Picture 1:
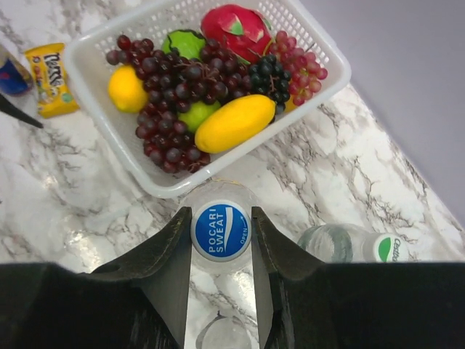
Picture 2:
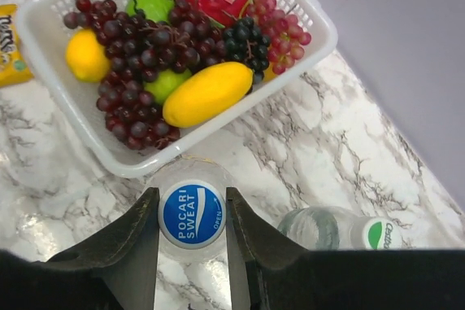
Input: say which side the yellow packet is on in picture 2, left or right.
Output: left
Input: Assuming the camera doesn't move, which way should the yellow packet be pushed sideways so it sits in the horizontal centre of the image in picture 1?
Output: right
